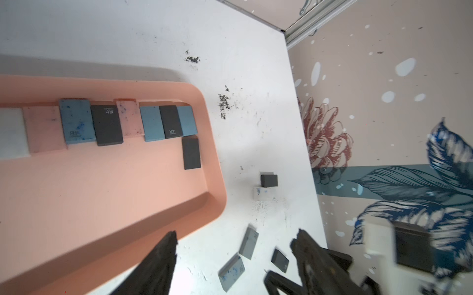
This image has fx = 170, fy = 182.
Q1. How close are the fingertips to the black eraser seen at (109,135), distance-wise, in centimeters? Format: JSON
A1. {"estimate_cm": 18.8}

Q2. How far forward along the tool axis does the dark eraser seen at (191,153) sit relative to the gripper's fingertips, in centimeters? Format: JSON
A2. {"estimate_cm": 16.2}

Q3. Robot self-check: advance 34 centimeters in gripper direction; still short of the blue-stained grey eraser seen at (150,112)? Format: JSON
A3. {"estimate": false}

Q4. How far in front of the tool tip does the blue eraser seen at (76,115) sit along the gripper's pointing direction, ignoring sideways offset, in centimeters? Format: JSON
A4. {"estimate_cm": 11.2}

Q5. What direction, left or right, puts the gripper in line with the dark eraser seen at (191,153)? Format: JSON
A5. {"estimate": "left"}

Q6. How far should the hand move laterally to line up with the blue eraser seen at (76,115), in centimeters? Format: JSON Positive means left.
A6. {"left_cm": 17.3}

